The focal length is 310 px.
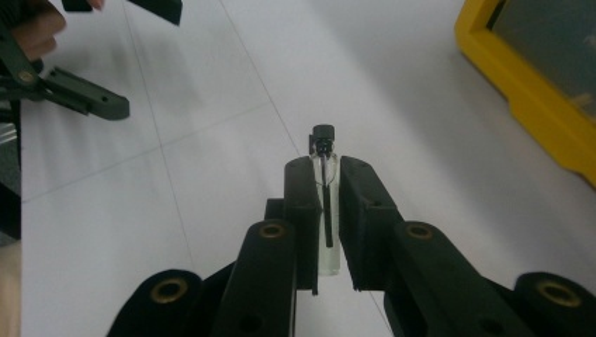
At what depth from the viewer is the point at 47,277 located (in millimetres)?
196

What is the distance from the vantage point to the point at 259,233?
0.069 meters

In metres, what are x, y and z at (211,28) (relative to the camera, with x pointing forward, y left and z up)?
(0.286, 0.081, 0.131)

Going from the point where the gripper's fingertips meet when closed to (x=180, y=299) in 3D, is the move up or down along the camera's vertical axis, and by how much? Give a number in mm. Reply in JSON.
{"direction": "down", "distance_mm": 17}

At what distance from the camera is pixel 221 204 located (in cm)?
20.9

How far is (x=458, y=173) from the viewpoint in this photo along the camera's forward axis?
203 mm

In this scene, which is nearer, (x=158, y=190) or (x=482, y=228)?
(x=482, y=228)

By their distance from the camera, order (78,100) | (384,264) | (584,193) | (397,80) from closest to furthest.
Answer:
1. (384,264)
2. (78,100)
3. (584,193)
4. (397,80)

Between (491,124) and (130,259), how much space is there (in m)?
0.264

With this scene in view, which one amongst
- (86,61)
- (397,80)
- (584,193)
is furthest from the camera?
(86,61)

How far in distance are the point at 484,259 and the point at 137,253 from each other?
21.5cm

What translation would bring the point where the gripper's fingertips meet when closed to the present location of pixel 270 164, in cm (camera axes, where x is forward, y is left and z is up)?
(10.6, 2.8, 0.9)

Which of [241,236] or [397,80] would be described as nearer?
[241,236]

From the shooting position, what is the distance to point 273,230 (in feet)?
0.233

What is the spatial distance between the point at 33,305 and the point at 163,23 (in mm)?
252

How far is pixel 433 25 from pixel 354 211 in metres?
0.252

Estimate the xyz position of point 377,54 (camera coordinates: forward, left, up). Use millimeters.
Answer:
(257, -67, 96)

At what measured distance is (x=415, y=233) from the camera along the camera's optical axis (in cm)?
6.9

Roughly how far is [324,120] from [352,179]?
0.491ft

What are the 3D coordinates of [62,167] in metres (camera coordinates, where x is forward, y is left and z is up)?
(0.232, 0.179, 0.000)

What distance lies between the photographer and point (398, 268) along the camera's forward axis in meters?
0.066

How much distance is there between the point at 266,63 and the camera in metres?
0.261

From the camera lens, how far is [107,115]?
0.178 metres

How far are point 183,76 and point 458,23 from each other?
22.5 centimetres

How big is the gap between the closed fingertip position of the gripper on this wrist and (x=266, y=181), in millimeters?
106

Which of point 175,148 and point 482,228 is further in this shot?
point 175,148

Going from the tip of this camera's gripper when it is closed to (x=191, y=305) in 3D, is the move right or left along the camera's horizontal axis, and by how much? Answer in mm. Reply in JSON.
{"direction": "left", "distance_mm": 27}
